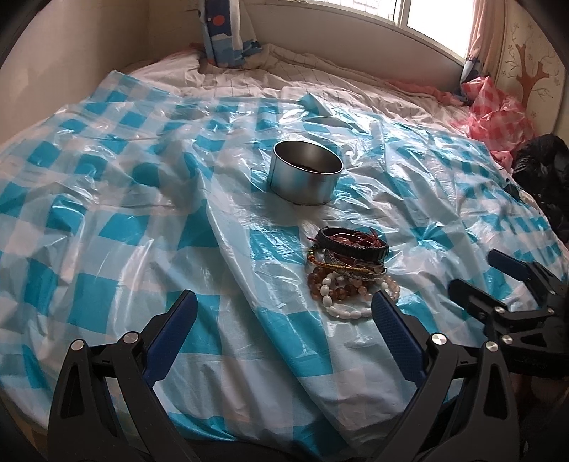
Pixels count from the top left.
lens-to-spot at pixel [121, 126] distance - 0.342 m
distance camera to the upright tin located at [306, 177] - 0.256 m
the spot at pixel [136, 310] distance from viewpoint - 0.155 m
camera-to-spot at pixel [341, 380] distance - 0.132 m
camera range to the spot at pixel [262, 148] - 0.357 m
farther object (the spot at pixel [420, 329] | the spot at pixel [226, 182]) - The spot at pixel [226, 182]
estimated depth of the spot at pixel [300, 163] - 0.329 m
